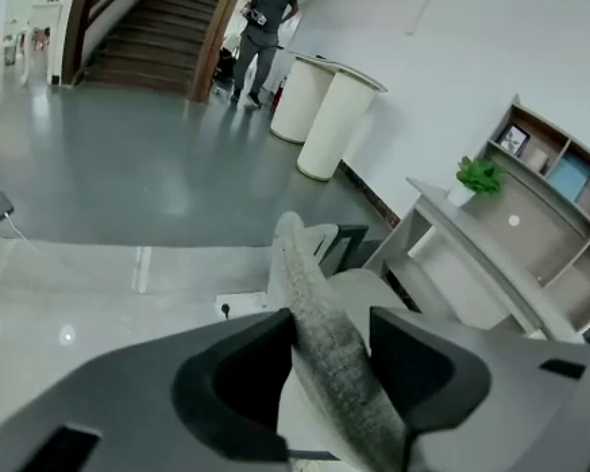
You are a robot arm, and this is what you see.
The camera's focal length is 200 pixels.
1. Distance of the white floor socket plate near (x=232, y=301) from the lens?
85.1 centimetres
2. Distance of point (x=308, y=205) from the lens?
112.7 centimetres
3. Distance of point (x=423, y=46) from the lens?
87.6 centimetres
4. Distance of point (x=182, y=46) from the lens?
169.4 centimetres
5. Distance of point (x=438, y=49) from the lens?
78.9 centimetres
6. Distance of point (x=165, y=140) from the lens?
107.0 centimetres
